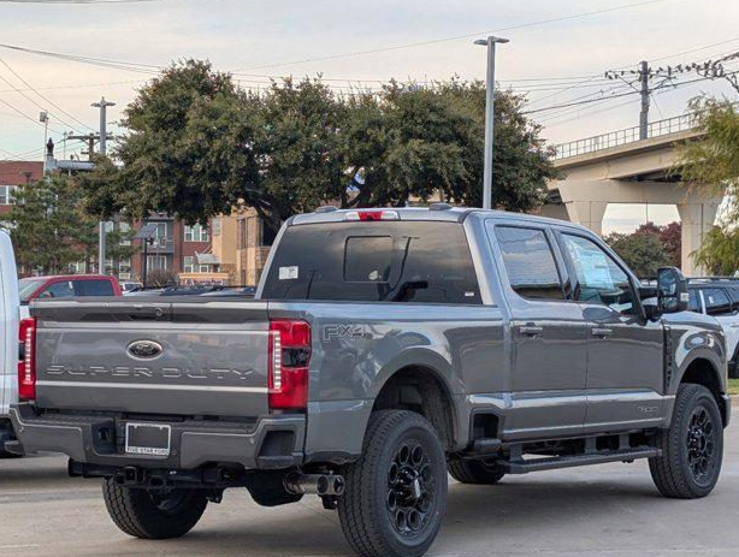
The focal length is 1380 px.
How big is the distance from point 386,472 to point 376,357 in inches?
25.4

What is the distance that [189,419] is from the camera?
7.52 m

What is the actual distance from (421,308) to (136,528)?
2.39 metres

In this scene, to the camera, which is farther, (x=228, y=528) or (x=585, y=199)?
(x=585, y=199)

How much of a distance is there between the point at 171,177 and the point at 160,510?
3763 centimetres

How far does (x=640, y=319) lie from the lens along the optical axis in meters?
10.2

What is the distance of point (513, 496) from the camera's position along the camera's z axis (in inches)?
435

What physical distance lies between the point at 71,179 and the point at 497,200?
22.0 meters

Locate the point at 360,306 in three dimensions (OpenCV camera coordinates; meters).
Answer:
(-0.05, 0.16, 7.75)

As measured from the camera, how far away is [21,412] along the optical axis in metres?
8.08

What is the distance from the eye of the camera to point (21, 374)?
8246mm

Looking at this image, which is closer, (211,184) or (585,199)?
(211,184)

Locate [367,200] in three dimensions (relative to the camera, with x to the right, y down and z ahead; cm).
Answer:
(-6, -271, 4776)

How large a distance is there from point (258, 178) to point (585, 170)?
120 ft

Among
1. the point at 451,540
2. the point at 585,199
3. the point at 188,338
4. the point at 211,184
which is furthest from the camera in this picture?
the point at 585,199

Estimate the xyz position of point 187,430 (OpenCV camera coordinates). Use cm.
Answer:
(-97, 81, 735)

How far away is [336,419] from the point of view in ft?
24.3

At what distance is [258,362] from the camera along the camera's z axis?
7228 mm

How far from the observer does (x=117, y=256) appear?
79.9 metres

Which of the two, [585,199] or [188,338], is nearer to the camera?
[188,338]

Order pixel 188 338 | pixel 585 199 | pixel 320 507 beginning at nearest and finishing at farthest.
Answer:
pixel 188 338 < pixel 320 507 < pixel 585 199

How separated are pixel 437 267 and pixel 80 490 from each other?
4.24 metres

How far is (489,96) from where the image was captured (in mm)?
40459
